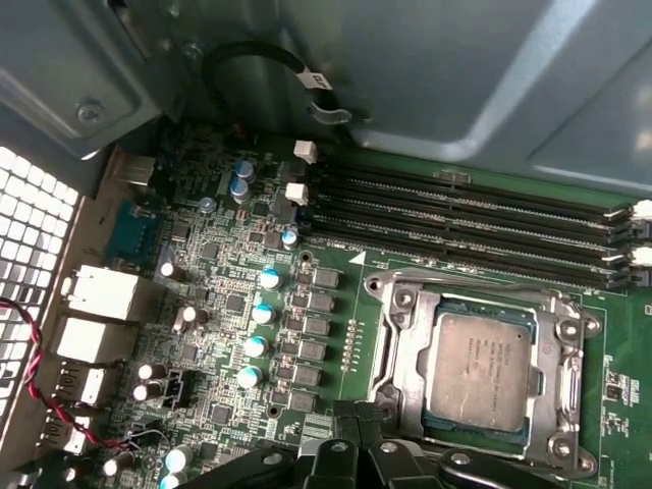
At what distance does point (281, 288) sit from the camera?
0.178m

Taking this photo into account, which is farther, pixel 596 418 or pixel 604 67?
pixel 596 418

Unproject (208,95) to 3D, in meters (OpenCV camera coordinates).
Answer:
(-0.047, -0.062, 0.160)

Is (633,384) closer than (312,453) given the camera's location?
No

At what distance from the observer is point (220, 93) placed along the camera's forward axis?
16.3cm

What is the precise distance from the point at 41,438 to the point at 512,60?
21.4cm

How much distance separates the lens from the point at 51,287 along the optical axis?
0.469 feet

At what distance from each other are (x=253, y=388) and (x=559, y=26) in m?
0.164

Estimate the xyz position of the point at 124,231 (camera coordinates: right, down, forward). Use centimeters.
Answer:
(-8.8, -0.8, 17.4)

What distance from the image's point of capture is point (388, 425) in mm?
157

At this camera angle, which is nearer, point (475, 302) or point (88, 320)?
point (88, 320)

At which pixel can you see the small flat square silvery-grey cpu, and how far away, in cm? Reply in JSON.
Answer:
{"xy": [479, 370], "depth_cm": 16.1}

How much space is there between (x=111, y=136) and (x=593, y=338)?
20.7 centimetres

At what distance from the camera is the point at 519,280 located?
0.576 feet

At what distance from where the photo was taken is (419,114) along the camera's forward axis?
16.7 centimetres

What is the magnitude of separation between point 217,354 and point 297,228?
0.210ft

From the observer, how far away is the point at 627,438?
0.162 meters

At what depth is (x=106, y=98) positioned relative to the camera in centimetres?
12.4
